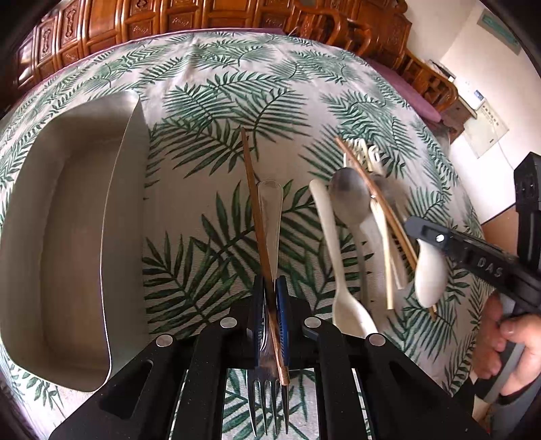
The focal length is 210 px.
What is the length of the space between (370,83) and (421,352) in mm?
503

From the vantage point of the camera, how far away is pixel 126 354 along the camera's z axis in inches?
2.64

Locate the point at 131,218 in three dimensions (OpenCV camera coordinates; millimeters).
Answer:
(-87, -7, 110)

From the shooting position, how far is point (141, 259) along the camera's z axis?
0.395ft

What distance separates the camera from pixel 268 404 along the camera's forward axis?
0.336 ft

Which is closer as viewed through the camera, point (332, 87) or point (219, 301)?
point (219, 301)

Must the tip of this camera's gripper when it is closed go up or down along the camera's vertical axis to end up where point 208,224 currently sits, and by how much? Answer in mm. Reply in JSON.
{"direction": "up", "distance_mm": 39}

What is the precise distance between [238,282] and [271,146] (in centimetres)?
12.7

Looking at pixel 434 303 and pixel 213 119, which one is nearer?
pixel 434 303

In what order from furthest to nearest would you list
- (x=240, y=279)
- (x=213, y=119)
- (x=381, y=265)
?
(x=213, y=119)
(x=381, y=265)
(x=240, y=279)

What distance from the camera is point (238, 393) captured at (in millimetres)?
102

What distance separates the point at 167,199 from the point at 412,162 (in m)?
0.31

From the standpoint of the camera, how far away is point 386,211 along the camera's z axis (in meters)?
0.17

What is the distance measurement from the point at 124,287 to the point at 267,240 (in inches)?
3.79

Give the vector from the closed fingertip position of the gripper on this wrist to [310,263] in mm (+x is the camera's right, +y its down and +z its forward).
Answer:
(30, -11, 18)

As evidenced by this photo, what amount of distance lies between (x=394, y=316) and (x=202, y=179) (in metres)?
0.20

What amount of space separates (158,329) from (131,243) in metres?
0.06

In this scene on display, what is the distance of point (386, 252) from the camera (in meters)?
0.16

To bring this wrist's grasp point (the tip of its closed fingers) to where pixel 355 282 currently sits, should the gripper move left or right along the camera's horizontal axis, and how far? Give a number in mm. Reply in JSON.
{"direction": "right", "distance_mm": 67}

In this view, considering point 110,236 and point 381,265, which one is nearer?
point 110,236

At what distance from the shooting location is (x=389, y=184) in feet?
0.62

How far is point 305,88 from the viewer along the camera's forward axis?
25.0 centimetres

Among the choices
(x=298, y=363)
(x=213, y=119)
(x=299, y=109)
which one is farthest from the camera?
(x=299, y=109)

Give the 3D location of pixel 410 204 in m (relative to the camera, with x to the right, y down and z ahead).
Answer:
(0.163, -0.031, 0.201)

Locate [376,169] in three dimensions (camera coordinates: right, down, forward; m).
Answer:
(0.115, -0.067, 0.198)

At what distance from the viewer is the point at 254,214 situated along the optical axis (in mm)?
147

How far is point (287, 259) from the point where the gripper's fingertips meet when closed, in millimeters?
24
